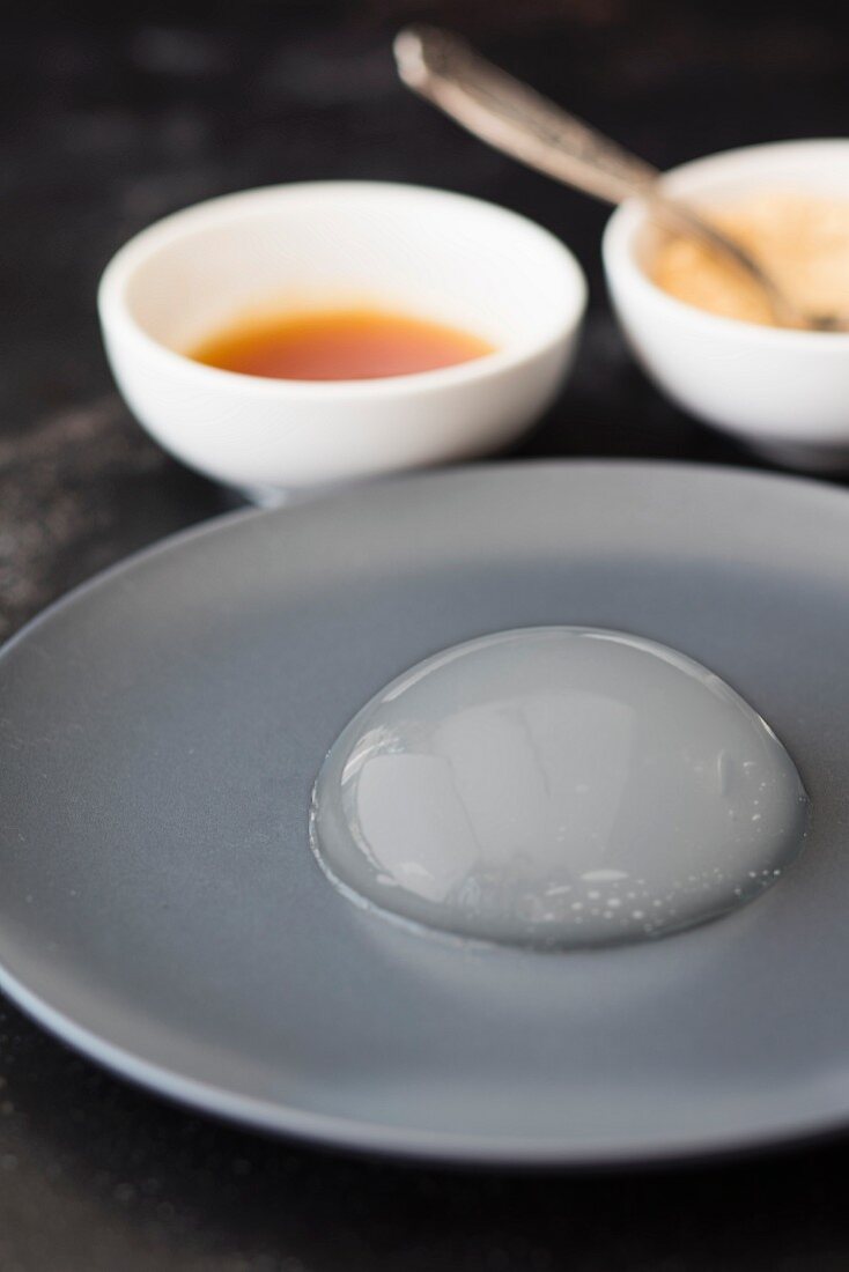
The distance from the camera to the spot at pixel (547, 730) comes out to 38.2 cm.
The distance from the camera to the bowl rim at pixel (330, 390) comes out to 44.3 cm.
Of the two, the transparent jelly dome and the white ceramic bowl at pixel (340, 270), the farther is the white ceramic bowl.
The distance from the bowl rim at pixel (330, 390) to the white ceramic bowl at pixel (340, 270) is 7.5 cm.
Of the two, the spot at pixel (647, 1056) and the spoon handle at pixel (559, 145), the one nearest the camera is the spot at pixel (647, 1056).
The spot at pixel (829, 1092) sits 33.9 cm from the camera.
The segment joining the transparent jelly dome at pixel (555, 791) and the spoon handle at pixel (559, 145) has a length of 19.6 cm.
